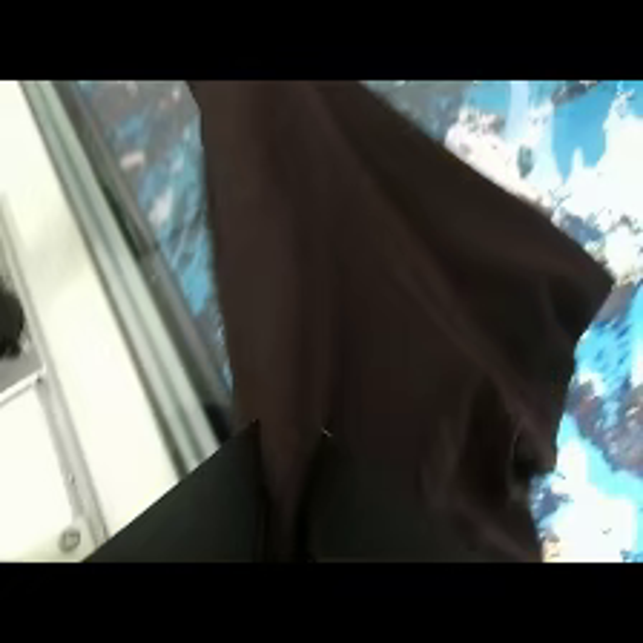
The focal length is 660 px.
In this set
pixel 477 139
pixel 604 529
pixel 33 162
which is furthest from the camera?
pixel 33 162

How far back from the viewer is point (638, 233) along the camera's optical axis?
1.696 ft

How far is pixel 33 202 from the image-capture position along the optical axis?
2.652 ft

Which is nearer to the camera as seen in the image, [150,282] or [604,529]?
[604,529]

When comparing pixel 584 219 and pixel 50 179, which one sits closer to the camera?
pixel 584 219

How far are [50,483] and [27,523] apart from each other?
0.131 ft

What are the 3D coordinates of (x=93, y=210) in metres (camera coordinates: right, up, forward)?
(-0.218, 0.171, 0.769)

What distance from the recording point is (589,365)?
491 millimetres

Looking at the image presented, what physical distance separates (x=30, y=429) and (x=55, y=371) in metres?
0.064

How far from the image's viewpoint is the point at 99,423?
62.9cm

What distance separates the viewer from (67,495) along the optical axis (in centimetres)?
59.4

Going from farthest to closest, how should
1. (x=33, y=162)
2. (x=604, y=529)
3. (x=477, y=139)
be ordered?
(x=33, y=162), (x=477, y=139), (x=604, y=529)

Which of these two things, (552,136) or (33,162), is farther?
(33,162)

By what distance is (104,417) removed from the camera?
63.0 centimetres

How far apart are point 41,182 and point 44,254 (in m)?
0.119

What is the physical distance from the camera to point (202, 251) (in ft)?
2.232

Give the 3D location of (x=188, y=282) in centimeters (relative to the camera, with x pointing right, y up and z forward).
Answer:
(-9.3, 7.6, 67.0)

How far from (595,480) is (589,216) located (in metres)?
0.218

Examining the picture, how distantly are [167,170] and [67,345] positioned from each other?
231 mm

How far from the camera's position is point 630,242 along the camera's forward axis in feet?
1.695

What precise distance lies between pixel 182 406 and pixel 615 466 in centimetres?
35.9

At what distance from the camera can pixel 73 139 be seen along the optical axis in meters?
0.835

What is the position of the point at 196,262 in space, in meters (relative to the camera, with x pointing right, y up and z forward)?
(-0.085, 0.097, 0.677)
